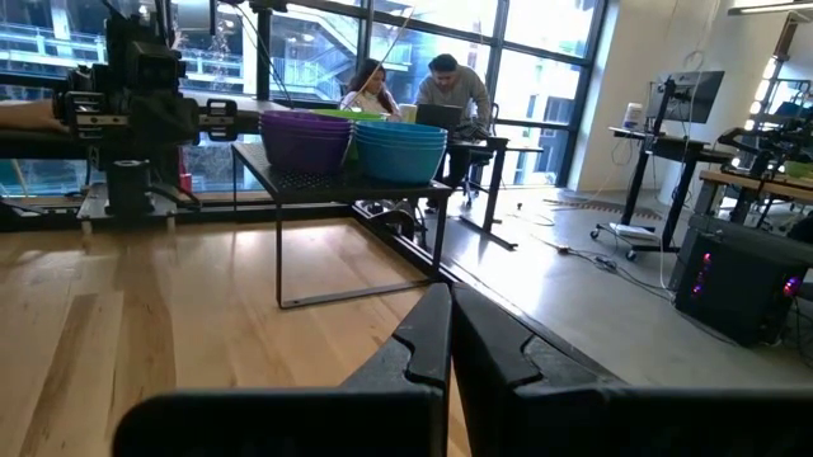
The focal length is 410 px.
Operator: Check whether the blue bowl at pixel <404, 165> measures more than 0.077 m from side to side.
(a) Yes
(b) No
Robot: (b) No
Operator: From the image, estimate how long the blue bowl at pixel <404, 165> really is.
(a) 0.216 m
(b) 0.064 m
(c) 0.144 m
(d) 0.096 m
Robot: (d) 0.096 m
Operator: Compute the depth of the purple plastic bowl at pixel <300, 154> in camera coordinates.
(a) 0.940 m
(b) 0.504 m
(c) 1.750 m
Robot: (b) 0.504 m
